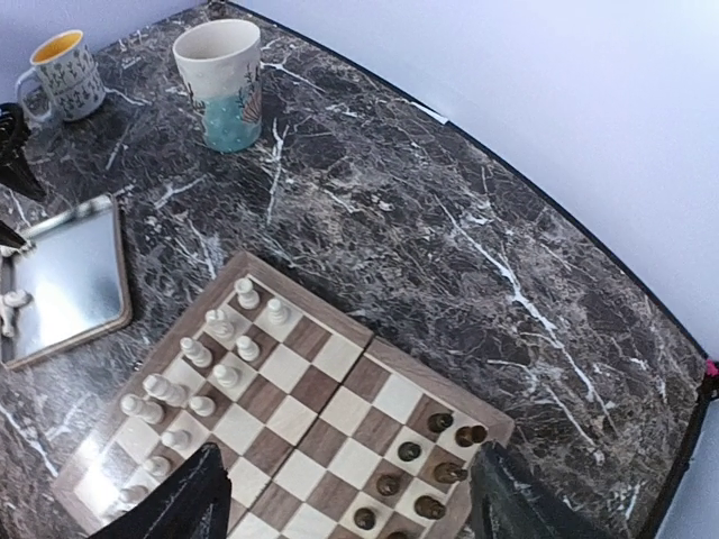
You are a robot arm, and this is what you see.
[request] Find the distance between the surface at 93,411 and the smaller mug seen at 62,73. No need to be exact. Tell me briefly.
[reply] Looks like 44 centimeters.
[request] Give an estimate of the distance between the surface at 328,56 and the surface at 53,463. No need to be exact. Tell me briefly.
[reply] Roughly 65 centimeters in a straight line.
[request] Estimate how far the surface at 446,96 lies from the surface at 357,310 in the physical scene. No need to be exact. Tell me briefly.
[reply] About 34 centimeters.
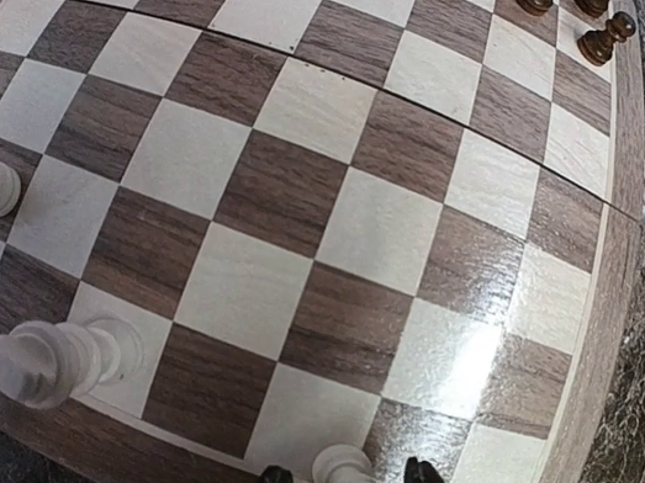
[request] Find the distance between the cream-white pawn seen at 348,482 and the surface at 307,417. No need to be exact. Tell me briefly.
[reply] Looks like 2 centimeters.
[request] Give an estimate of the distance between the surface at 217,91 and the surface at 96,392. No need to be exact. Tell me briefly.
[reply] Roughly 10 centimeters in a straight line.
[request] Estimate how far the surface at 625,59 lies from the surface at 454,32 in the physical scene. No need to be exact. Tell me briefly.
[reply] About 10 centimeters.
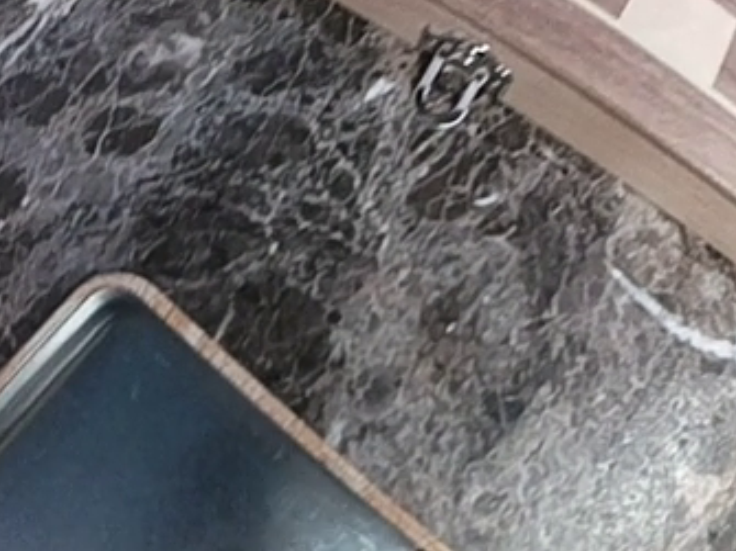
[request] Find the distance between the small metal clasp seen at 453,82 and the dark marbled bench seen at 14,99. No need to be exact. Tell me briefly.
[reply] Looks like 12 centimeters.
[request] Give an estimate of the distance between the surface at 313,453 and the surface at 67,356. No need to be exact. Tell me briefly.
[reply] Roughly 6 centimeters in a straight line.
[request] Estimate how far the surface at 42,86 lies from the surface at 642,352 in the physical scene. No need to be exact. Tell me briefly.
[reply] About 17 centimeters.
